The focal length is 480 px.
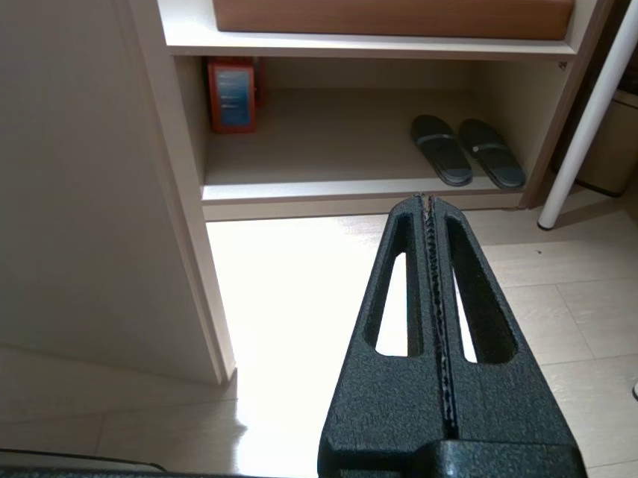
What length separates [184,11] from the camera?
3.171 ft

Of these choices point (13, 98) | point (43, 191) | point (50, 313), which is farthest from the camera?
point (50, 313)

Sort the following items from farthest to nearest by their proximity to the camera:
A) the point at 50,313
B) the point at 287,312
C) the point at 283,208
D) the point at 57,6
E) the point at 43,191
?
the point at 283,208 → the point at 287,312 → the point at 50,313 → the point at 43,191 → the point at 57,6

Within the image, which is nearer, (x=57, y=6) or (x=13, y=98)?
(x=57, y=6)

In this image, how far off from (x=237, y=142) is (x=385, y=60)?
513mm

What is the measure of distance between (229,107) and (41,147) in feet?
2.397

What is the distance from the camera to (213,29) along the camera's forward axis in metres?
0.924

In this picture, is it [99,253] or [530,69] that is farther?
[530,69]

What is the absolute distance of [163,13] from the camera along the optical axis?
0.951m

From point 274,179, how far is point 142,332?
1.709 ft

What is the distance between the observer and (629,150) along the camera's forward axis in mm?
1171

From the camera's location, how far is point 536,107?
3.616 feet

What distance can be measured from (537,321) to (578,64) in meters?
0.557

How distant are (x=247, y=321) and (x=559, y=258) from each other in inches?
29.29

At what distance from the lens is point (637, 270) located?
1.070m

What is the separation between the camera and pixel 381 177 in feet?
3.982

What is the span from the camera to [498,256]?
3.617ft

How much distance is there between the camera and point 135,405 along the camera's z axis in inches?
34.34

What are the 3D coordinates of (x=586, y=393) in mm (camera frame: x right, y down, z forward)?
(516, 299, 861)

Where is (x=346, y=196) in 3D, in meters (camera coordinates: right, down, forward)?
(0.071, -0.103, 1.176)

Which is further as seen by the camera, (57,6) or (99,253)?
(99,253)

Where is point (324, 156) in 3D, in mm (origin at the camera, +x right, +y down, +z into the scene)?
(19, -216, 1266)

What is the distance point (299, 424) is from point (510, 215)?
0.750 meters
